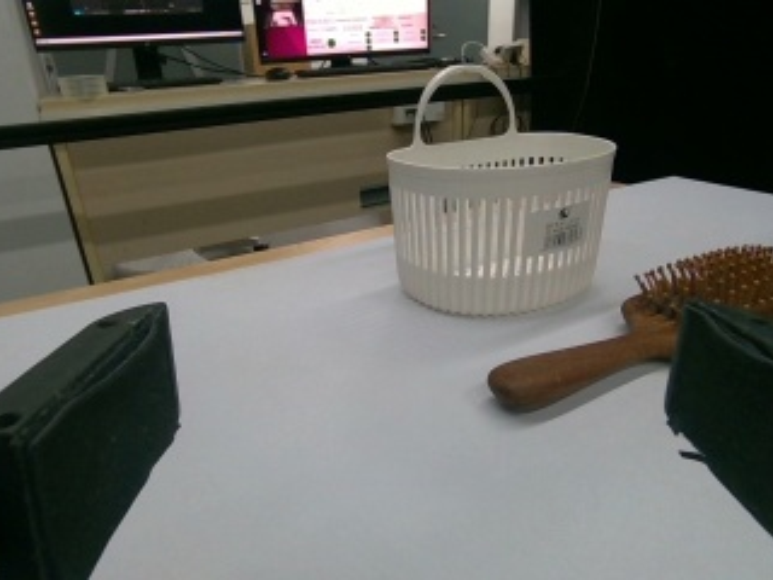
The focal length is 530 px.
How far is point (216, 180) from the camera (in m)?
1.449
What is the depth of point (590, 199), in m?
0.334
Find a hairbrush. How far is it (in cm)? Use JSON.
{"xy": [769, 281], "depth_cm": 30.0}
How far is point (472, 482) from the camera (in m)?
0.219
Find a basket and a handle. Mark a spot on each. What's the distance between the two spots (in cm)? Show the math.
Basket: pixel (498, 199), depth ≈ 31.2 cm
Handle: pixel (462, 68), depth ≈ 38.6 cm
Gap across the image ≈ 10.9 cm
Depth gap = 38.6 - 31.2 = 7.4 cm
Straight-line distance = √(gap across the image² + depth gap²) = √(10.9² + 7.4²) = 13.2 cm
